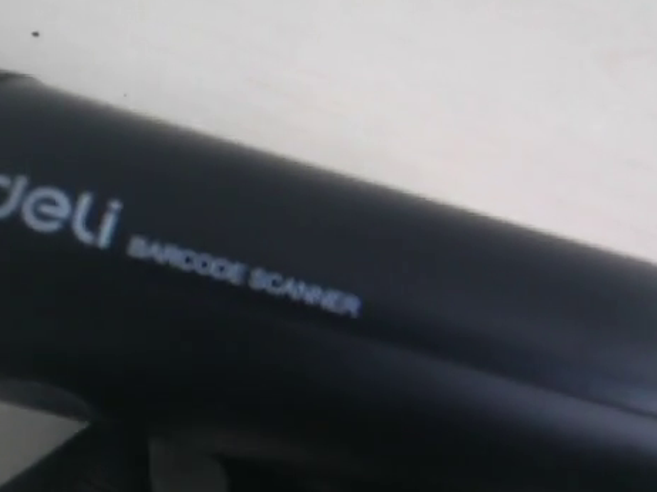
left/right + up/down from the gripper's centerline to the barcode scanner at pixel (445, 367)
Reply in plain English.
Move 9 mm right and 34 mm up.
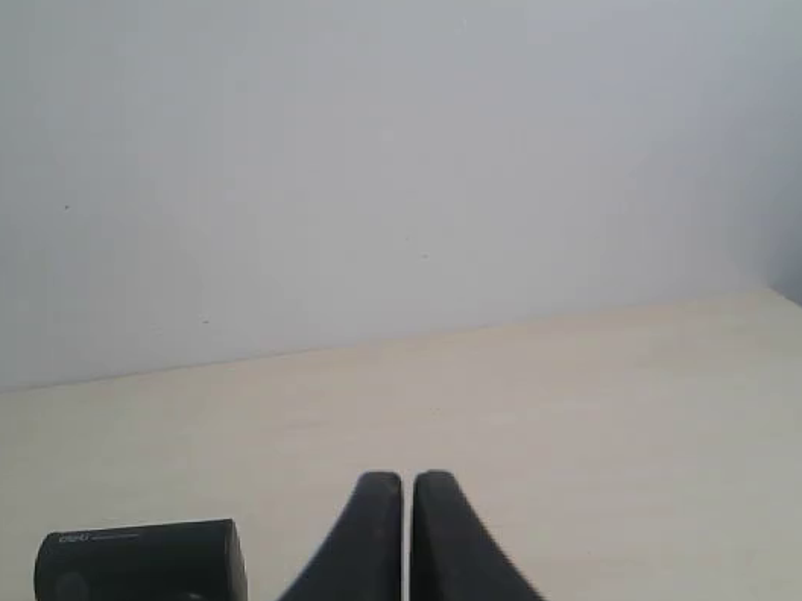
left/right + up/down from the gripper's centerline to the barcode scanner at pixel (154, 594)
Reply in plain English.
Move 121 mm left and 188 mm down.
